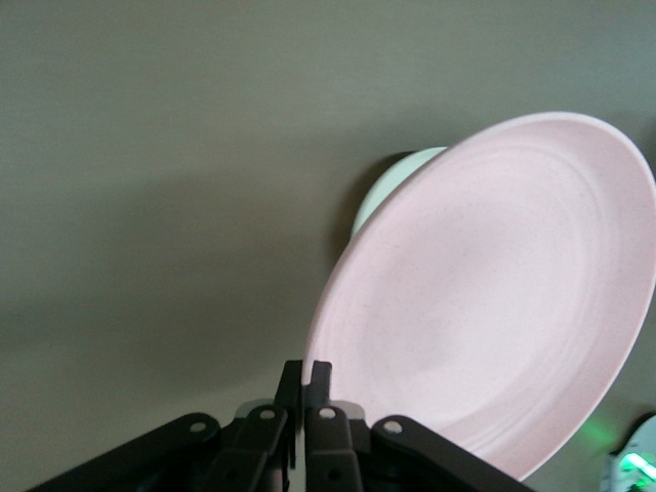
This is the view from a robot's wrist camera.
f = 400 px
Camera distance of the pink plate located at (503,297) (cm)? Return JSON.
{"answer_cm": 18.7}
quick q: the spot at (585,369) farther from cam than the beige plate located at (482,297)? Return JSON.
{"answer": true}
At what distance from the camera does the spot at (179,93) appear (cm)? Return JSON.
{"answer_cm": 31.0}
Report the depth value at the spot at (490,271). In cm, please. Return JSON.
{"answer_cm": 17.8}
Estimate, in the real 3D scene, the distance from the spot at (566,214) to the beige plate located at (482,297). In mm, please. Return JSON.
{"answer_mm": 52}
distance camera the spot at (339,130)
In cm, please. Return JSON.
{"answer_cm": 36.7}
